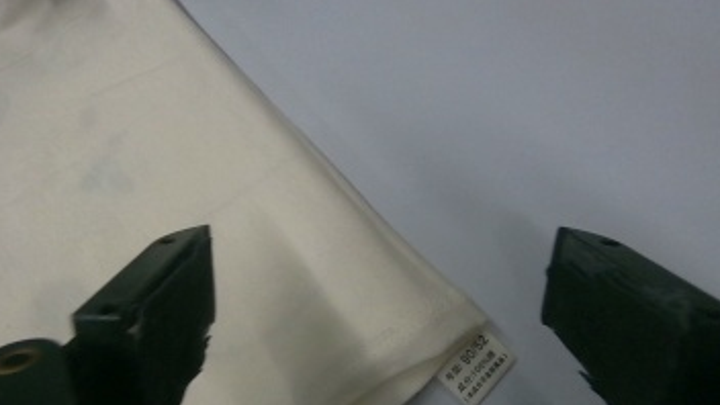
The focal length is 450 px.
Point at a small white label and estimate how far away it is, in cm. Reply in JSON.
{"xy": [477, 371], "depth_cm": 11.9}
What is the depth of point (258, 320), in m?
0.133
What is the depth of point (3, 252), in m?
0.158
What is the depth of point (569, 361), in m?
0.118
